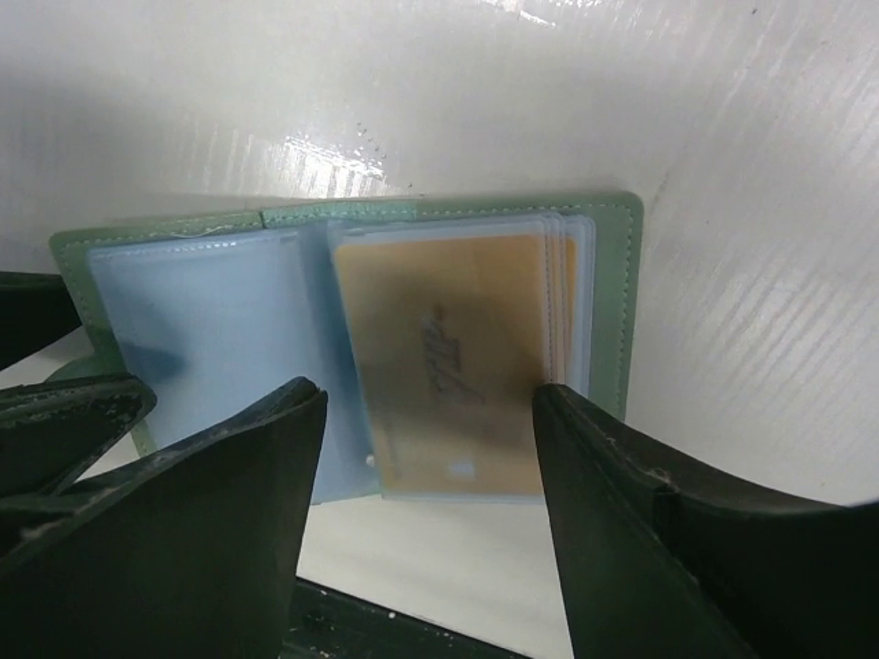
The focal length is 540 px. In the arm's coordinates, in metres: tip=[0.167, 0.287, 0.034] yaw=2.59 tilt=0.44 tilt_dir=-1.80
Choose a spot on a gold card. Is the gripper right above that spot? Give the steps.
Gold card: pixel (447, 315)
Spot straight below the gripper: (429, 384)
Error right in the picture ≈ 0.005 m
Error up in the picture ≈ 0.022 m
Picture right, in the arm's axes = (cos(yaw), sin(yaw)) = (cos(2.59), sin(2.59)) = (-0.852, 0.524)
Picture up, in the arm's axes = (-sin(yaw), cos(yaw)) = (-0.524, -0.852)
Move = error right · picture right + error up · picture up = 0.005 · (-0.852, 0.524) + 0.022 · (-0.524, -0.852) = (-0.016, -0.016) m
Goal = tip + move = (0.167, 0.287) + (-0.016, -0.016) = (0.151, 0.271) m
Distance to move = √((-0.016)² + (-0.016)²) = 0.023 m
Lined up (within 0.02 m)? 0.023 ≥ 0.02, so no
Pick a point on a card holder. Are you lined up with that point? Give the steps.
Card holder: pixel (239, 309)
Spot straight below the gripper: (429, 384)
Error right in the picture ≈ -0.056 m
Error up in the picture ≈ 0.018 m
Picture right, in the arm's axes = (cos(yaw), sin(yaw)) = (cos(2.59), sin(2.59)) = (-0.852, 0.524)
Picture up, in the arm's axes = (-sin(yaw), cos(yaw)) = (-0.524, -0.852)
Move = error right · picture right + error up · picture up = -0.056 · (-0.852, 0.524) + 0.018 · (-0.524, -0.852) = (0.038, -0.045) m
Goal = tip + move = (0.167, 0.287) + (0.038, -0.045) = (0.205, 0.242) m
Distance to move = √(0.038² + (-0.045)²) = 0.059 m
Lined up (within 0.02 m)? 0.059 ≥ 0.02, so no
